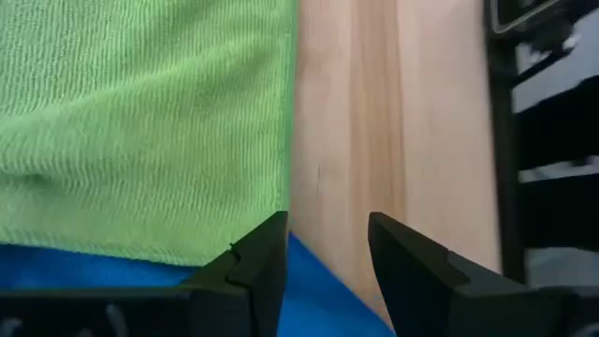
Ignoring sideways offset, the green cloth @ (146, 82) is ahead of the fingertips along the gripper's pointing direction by 5.2 centimetres.
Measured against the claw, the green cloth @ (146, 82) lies left.
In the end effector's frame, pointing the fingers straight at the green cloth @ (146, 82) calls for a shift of 8.4 centimetres to the left and 4.6 centimetres up.
